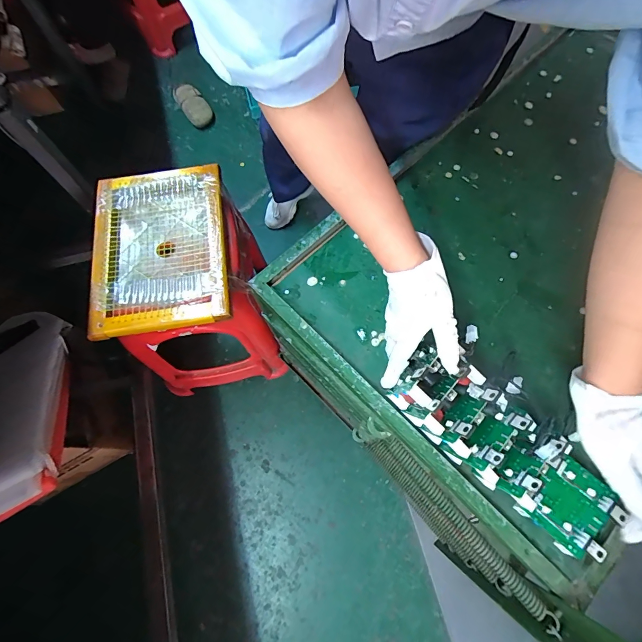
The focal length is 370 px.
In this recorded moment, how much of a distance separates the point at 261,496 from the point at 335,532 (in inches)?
8.28

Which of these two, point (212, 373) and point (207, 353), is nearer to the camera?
point (212, 373)

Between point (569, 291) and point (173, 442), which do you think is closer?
point (569, 291)

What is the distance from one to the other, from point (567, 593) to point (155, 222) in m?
0.833

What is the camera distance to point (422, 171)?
0.617 m

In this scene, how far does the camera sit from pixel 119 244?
699mm

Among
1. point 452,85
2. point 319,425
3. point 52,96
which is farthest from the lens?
point 52,96

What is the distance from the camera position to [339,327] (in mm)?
516

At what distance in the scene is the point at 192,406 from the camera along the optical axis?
1.069m

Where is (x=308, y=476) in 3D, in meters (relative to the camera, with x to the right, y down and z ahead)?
(-0.033, 0.413, 0.970)

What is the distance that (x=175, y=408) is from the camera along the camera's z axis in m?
1.058

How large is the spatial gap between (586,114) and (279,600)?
121.3 cm

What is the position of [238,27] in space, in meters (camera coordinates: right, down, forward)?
(-0.057, -0.202, 0.251)

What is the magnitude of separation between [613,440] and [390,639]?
849 millimetres

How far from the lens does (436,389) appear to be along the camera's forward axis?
431 mm

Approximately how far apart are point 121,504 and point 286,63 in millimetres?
1196

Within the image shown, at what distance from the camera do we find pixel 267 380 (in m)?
1.079

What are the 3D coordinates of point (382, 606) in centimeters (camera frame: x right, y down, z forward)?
(14.9, 69.6, 89.0)

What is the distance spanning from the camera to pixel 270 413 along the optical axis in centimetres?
104.7

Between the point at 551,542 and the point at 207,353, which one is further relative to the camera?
the point at 207,353

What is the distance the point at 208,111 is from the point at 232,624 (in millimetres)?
1682

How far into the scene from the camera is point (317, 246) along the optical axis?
1.832 feet

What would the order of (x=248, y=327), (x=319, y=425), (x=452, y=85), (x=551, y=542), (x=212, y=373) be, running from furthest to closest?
1. (x=319, y=425)
2. (x=212, y=373)
3. (x=248, y=327)
4. (x=452, y=85)
5. (x=551, y=542)
